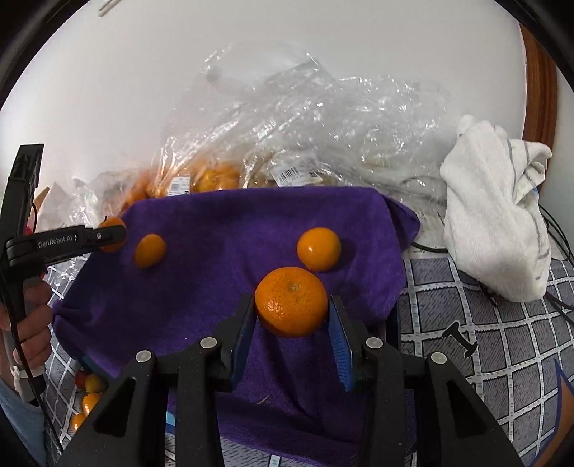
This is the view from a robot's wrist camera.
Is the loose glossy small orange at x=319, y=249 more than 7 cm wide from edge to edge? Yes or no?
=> No
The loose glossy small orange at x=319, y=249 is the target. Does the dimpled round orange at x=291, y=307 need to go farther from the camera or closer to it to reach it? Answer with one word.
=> Farther
